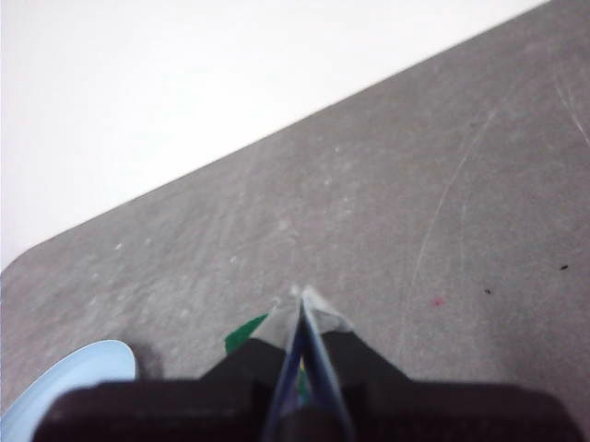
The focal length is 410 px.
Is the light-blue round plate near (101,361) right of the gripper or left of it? left
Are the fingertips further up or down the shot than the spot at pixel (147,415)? up
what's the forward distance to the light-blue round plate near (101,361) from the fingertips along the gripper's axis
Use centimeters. 25.4 cm
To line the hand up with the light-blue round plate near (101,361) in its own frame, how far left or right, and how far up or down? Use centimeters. left: 21.8 cm and down: 23.7 cm
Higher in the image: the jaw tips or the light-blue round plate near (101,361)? the jaw tips
